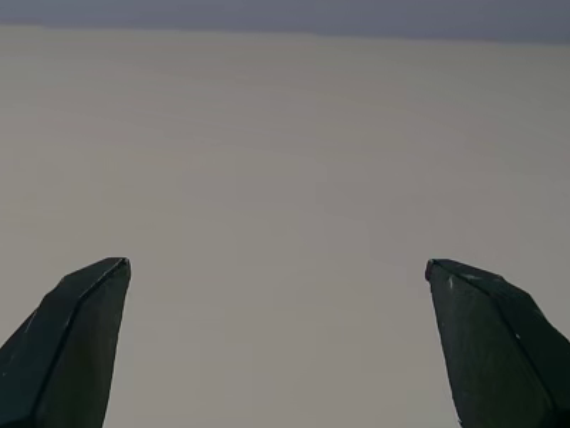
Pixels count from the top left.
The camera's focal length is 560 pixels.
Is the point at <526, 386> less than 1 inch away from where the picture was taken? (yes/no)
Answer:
no
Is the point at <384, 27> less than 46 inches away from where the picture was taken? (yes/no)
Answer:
yes
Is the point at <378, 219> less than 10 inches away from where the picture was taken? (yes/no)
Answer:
no
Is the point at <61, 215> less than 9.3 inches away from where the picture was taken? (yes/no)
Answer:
no
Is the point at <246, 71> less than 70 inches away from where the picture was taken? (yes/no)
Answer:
yes
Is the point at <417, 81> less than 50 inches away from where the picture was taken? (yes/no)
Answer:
yes
